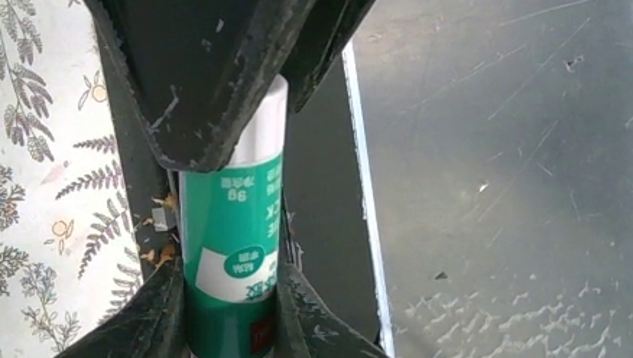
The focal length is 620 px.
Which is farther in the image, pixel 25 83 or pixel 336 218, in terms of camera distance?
pixel 336 218

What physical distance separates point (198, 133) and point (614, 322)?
0.57 metres

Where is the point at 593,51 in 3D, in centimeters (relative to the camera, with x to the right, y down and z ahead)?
(22.2, -10.4, 53.8)

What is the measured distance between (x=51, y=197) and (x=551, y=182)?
1.254ft

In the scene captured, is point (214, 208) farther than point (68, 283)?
No

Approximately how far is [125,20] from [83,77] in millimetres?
239

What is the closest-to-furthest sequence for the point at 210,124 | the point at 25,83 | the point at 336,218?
the point at 210,124 → the point at 25,83 → the point at 336,218

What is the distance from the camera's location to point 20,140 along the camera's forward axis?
0.29 m

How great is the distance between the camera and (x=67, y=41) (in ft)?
1.00

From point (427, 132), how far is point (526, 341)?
0.641 ft

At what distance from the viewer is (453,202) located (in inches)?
18.00

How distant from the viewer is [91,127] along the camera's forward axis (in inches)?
12.34

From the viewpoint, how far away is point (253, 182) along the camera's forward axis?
0.354ft

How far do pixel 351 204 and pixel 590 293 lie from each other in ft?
0.87

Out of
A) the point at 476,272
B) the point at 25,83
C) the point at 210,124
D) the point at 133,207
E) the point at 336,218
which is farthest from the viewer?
the point at 476,272

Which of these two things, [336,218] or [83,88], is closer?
[83,88]

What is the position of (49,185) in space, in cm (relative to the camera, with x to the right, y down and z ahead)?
(-13.6, 0.3, 30.2)

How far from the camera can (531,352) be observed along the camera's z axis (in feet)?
1.68

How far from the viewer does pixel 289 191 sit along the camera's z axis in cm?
37.9

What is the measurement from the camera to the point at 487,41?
18.51 inches

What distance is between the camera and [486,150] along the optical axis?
47.4cm

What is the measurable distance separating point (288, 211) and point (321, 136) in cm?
5.2

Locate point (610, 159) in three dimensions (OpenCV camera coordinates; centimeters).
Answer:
(24.5, -1.6, 55.8)
